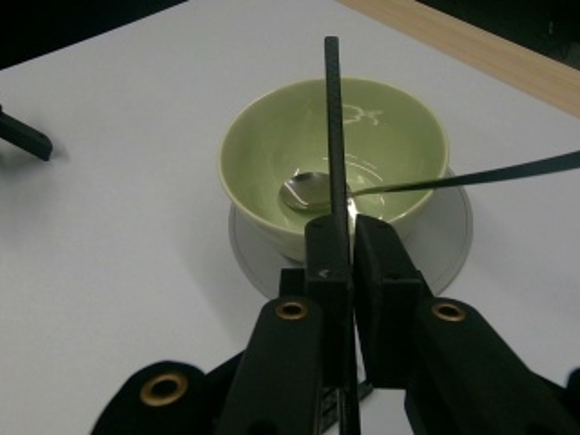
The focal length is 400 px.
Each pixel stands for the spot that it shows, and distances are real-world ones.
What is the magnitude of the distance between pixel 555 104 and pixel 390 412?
0.318m

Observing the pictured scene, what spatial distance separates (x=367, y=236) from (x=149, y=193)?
0.798 ft

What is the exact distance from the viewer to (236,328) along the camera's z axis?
22.7 centimetres

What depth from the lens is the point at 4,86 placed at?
41.1 centimetres

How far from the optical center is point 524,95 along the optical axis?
326 millimetres

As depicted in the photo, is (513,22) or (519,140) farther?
(513,22)

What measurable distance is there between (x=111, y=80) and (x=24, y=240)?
19.1cm

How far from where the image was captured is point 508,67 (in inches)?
15.16

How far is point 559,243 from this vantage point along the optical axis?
9.32 inches

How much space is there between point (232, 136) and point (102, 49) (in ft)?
1.006

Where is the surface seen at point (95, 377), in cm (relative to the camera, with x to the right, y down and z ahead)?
(-10.6, 8.8, 21.9)

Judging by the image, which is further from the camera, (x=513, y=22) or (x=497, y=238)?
(x=513, y=22)

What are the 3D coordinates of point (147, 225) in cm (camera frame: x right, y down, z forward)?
(-9.9, 0.6, 28.0)

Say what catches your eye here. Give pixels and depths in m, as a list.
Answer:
- stick (334,136): 0.125 m
- spoon (432,183): 0.183 m

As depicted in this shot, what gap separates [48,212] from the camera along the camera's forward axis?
298 millimetres

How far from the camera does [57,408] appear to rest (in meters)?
0.211

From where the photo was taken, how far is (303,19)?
1.438 ft

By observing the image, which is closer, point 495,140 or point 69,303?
point 69,303
